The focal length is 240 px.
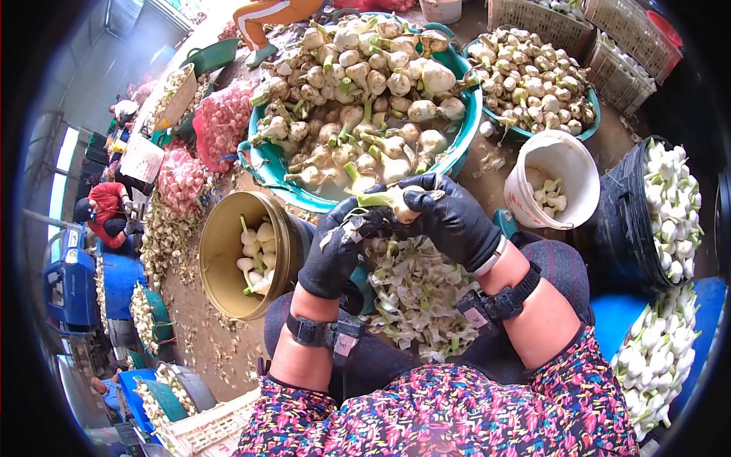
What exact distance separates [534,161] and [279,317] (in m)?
0.844

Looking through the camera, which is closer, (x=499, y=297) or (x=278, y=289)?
(x=499, y=297)

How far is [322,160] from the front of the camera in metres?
0.483

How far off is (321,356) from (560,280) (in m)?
0.329

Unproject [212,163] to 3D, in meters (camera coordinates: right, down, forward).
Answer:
(-0.830, -0.319, 0.933)

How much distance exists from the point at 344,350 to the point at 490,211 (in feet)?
2.054

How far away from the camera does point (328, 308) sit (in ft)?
0.932

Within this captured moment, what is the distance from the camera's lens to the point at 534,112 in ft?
1.708

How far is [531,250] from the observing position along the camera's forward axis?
30.9 centimetres

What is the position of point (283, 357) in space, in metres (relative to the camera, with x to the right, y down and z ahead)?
(-0.124, 0.170, 0.255)

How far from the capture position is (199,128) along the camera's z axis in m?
0.835

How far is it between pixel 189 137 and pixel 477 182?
1.795 m

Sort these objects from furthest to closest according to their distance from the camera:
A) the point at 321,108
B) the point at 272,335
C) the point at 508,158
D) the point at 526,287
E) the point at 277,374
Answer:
the point at 508,158
the point at 321,108
the point at 272,335
the point at 277,374
the point at 526,287

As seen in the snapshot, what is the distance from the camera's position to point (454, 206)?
23.7 cm

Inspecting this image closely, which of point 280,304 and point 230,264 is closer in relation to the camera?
point 280,304

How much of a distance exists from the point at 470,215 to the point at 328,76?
1.393ft

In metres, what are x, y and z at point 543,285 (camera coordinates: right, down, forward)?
(0.188, 0.066, 0.213)

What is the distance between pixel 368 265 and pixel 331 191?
1.136ft

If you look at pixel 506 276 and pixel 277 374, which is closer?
pixel 506 276

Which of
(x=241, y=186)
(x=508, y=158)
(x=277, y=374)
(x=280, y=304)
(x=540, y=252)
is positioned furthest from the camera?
(x=241, y=186)

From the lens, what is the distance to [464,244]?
0.798ft

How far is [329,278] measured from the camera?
269 millimetres

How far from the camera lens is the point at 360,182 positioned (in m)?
0.457
